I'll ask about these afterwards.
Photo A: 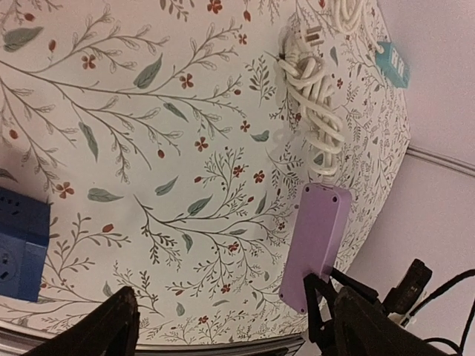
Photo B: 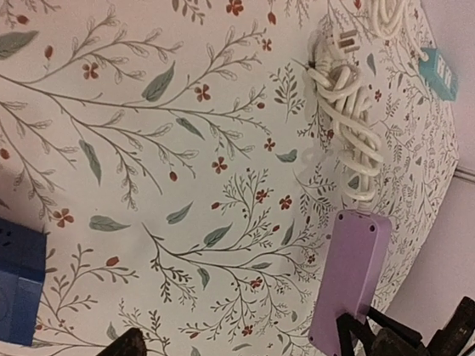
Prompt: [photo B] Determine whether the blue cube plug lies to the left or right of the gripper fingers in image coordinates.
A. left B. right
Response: A

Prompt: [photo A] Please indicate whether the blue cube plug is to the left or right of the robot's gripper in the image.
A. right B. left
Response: B

